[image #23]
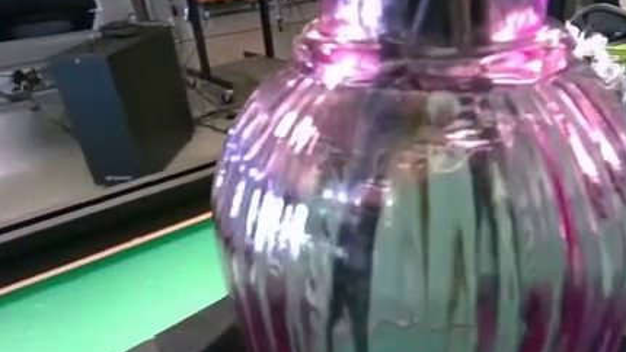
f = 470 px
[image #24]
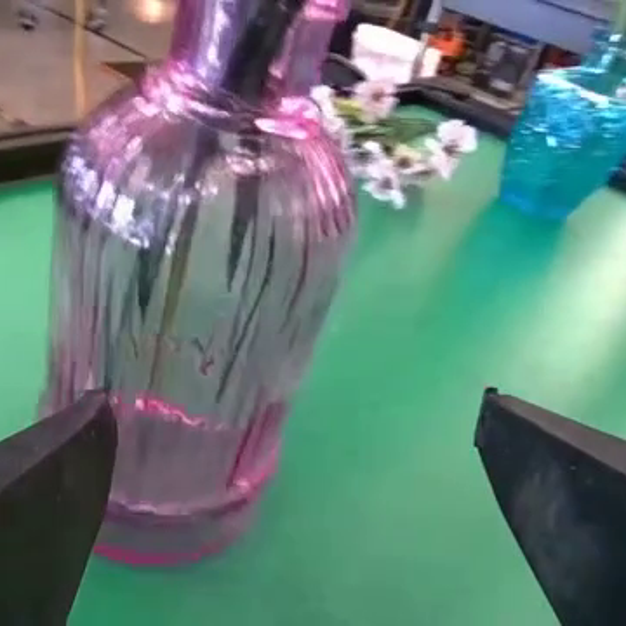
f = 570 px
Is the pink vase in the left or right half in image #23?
right
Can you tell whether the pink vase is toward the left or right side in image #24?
left
